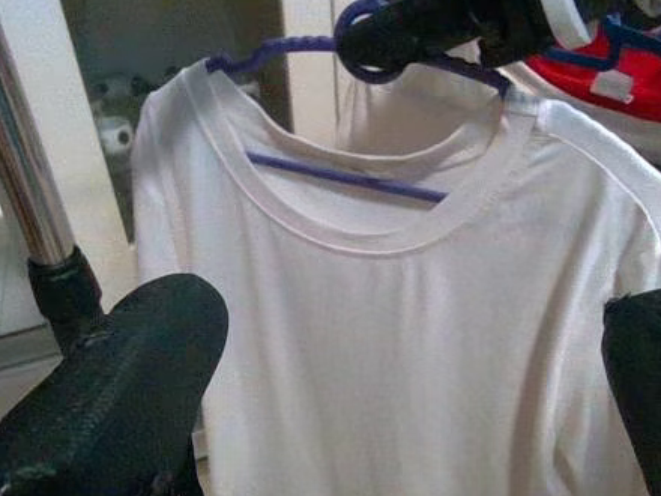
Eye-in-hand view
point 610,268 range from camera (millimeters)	313
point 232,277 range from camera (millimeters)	443
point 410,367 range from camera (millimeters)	408
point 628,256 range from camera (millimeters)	304
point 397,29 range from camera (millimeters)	282
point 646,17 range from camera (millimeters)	231
